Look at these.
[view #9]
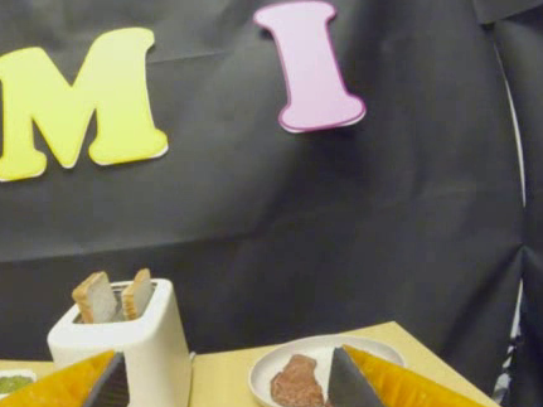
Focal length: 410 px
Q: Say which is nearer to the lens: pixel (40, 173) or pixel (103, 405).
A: The closer one is pixel (103, 405).
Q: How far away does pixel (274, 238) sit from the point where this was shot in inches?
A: Estimated at 28.4 inches.
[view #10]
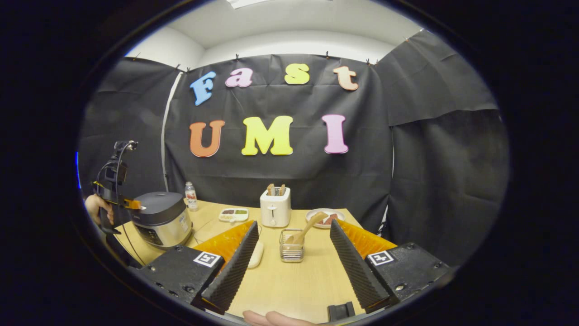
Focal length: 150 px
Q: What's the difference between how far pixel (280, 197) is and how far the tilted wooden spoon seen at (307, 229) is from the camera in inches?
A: Around 8.9 inches, I think.
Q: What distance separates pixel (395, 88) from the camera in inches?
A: Roughly 28.9 inches from the viewpoint.
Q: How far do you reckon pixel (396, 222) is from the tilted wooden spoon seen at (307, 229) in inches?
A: Approximately 33.0 inches.
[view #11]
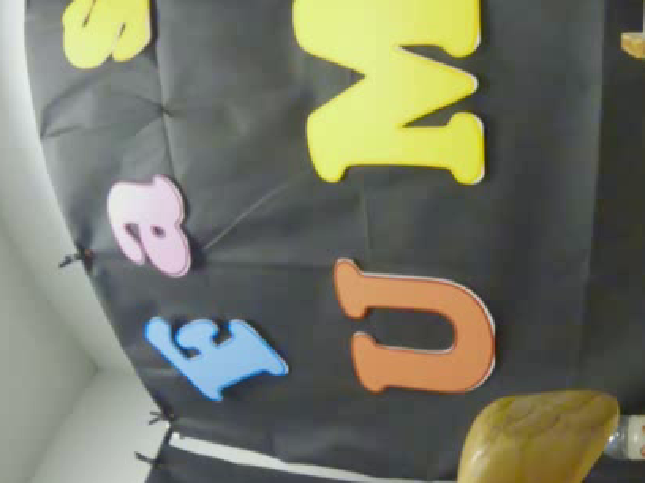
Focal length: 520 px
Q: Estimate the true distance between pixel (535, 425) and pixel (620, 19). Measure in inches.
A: Approximately 24.3 inches.
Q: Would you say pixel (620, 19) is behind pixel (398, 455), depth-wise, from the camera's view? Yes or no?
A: No
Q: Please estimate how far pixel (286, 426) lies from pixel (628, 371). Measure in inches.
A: Just about 27.4 inches.
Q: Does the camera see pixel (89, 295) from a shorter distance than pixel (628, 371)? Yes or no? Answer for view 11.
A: No
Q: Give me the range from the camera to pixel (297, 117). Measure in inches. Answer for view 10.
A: Approximately 37.2 inches.
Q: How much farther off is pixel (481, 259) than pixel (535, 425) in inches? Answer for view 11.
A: Just about 26.0 inches.
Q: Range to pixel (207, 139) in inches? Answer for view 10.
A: The depth is 35.5 inches.
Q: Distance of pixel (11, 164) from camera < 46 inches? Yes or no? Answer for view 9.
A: Yes
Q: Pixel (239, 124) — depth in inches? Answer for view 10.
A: Around 37.0 inches.
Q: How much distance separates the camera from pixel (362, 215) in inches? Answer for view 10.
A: Around 36.9 inches.
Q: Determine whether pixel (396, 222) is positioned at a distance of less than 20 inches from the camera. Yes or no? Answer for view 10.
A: No
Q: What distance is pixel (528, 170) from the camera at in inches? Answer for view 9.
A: 30.0 inches, roughly.
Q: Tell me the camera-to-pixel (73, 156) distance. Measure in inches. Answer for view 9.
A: I'd estimate 26.2 inches.
